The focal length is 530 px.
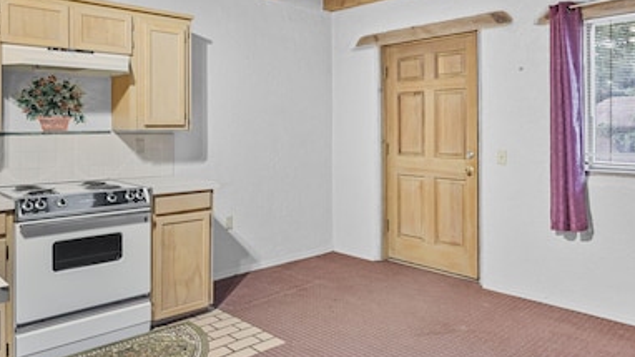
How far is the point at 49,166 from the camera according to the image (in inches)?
135

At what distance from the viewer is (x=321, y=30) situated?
209 inches

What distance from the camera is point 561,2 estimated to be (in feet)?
12.3

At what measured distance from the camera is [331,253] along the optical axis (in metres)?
5.48

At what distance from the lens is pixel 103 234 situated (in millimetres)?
3021

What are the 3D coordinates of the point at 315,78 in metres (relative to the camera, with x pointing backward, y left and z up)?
(-5.25, 0.03, 0.99)

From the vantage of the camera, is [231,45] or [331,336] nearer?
[331,336]

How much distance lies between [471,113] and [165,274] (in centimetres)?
272

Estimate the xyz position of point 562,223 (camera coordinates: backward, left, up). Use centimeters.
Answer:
(-382, -168, -30)

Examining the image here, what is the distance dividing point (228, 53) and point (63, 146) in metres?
1.61

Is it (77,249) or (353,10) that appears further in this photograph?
(353,10)

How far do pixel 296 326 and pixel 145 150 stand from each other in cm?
171

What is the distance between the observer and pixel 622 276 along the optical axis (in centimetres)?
371

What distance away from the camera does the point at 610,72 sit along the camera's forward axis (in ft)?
12.2

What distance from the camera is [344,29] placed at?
528cm

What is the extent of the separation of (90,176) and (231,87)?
1441 millimetres

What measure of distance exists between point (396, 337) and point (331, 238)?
7.37 ft

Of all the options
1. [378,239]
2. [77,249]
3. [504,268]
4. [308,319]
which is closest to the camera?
[77,249]

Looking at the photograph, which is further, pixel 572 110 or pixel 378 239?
pixel 378 239

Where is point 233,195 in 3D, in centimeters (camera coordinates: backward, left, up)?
(-459, 73, -14)

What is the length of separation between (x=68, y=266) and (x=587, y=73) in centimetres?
359

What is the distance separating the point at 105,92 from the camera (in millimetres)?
3674

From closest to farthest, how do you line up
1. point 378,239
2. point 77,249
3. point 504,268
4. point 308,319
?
point 77,249, point 308,319, point 504,268, point 378,239
